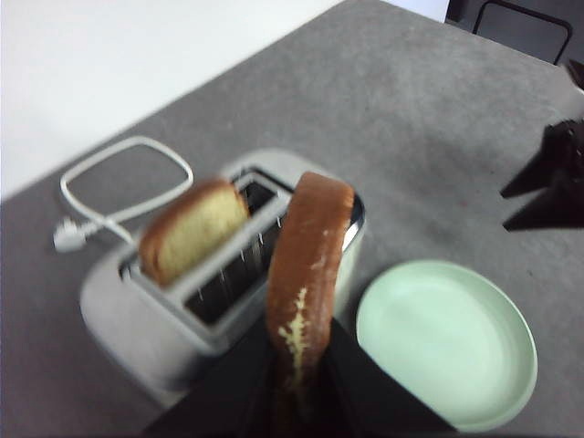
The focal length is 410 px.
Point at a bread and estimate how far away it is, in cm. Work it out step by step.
Pixel: (306, 275)
Endpoints: (266, 300), (332, 312)
Apparent size = sqrt((332 - 266)^2 + (312 - 300)^2) = 67 px
Physical size: about 1.5 cm
Distance = focal length * physical size / apparent size = 410 * 1.5 / 67 = 9.2 cm
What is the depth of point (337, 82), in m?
0.836
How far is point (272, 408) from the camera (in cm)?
9.4
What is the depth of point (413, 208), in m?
0.634
